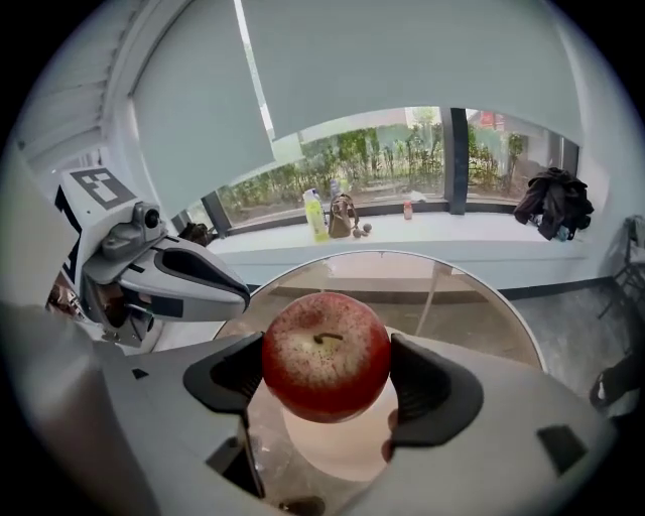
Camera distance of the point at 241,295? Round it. 14 cm
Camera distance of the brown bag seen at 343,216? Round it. 63 cm
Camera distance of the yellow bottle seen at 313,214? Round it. 65 cm
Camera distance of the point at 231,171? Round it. 84 cm
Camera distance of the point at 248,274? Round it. 105 cm
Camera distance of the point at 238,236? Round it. 123 cm
